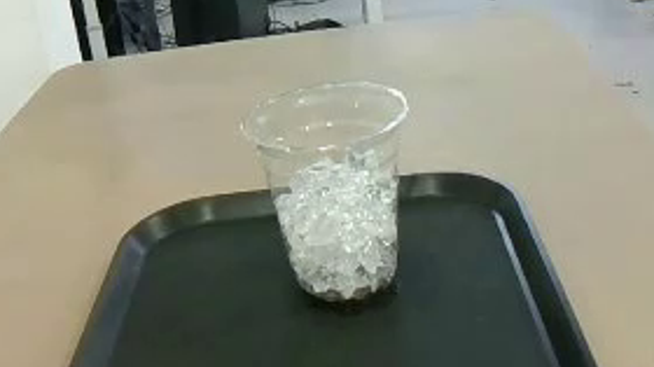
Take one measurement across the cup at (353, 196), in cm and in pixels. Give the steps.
Physical span: about 11.6 cm
Edges: (315, 87), (385, 286)
Span in pixels = sqrt((385 - 315)^2 + (286 - 87)^2) = 211 px
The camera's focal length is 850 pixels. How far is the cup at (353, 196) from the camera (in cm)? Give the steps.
Depth = focal length * physical span / span in pixels = 850 * 11.6 / 211 = 46.7 cm
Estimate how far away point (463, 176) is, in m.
0.545
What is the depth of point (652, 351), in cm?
38.4
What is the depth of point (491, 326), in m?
0.421
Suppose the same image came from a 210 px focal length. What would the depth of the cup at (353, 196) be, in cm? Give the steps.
Depth = focal length * physical span / span in pixels = 210 * 11.6 / 211 = 11.5 cm
